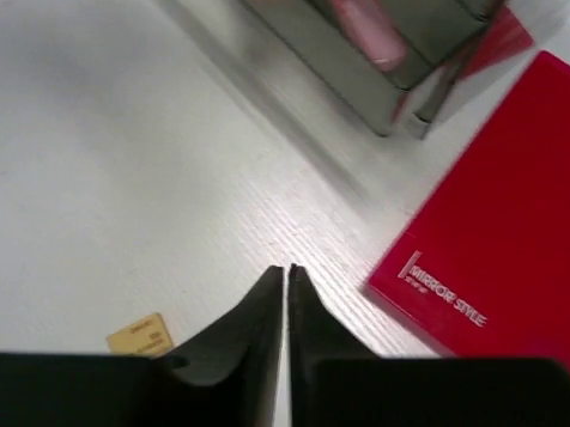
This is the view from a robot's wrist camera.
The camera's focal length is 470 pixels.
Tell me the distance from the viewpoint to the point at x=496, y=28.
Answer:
24.6 centimetres
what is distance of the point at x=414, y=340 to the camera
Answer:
28.7 centimetres
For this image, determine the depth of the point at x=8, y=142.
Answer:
33.0 centimetres
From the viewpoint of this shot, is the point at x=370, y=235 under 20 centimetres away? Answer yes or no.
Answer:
No
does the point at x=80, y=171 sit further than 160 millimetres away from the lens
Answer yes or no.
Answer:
Yes
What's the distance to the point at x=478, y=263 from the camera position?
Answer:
29.3 centimetres
